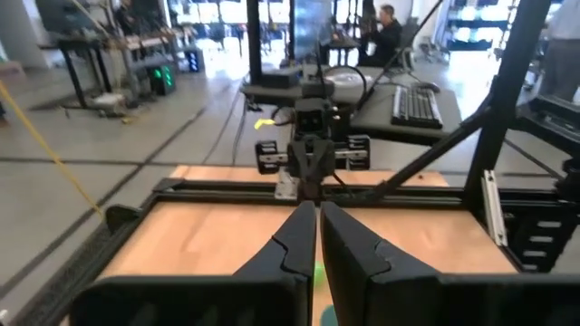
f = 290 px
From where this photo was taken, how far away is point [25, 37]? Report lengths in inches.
173.3
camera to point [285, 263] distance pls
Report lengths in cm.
6.3
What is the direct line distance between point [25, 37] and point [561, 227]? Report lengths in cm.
631.1
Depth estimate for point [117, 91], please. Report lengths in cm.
372.1
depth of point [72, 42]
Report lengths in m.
3.230
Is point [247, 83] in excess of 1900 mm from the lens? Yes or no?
no
